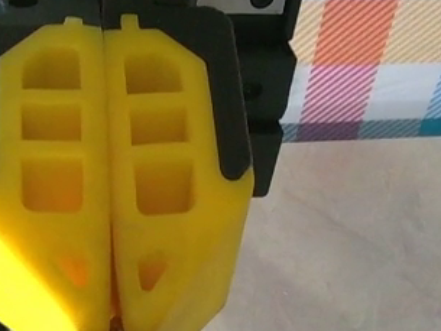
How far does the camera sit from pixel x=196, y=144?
10.0 cm.
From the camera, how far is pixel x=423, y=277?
59.4 cm.
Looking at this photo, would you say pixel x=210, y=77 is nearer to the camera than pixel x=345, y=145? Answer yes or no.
Yes.
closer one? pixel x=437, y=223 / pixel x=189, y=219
Pixel x=189, y=219.
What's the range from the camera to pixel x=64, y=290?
8.3 cm.
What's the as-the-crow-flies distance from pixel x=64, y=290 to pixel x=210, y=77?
4.9 cm.
